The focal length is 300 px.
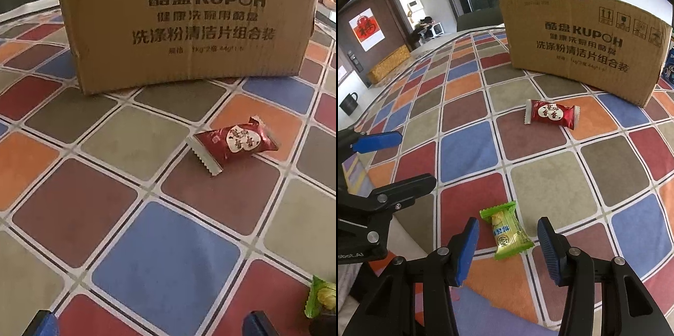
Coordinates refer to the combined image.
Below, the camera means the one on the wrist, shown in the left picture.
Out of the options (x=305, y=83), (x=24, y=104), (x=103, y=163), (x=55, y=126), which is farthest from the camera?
(x=305, y=83)

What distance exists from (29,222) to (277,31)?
270mm

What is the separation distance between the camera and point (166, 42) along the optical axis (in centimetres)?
24.8

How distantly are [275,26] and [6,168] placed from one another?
0.268 metres

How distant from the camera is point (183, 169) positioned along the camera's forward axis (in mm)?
213

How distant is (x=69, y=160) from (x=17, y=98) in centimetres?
13.1

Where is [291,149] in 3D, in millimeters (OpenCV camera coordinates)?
(100, -18, 230)

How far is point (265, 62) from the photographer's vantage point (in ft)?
0.929

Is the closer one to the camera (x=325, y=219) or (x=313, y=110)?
(x=325, y=219)

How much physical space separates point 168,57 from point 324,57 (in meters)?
0.244

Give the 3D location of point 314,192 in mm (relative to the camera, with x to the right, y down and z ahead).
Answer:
(106, 13, 201)

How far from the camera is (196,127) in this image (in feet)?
0.802

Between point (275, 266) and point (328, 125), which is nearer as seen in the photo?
point (275, 266)

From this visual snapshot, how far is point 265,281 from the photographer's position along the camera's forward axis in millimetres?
157

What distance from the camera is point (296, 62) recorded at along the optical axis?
289 millimetres

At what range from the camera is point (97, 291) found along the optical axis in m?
0.153

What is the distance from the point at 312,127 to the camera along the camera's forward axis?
0.252m
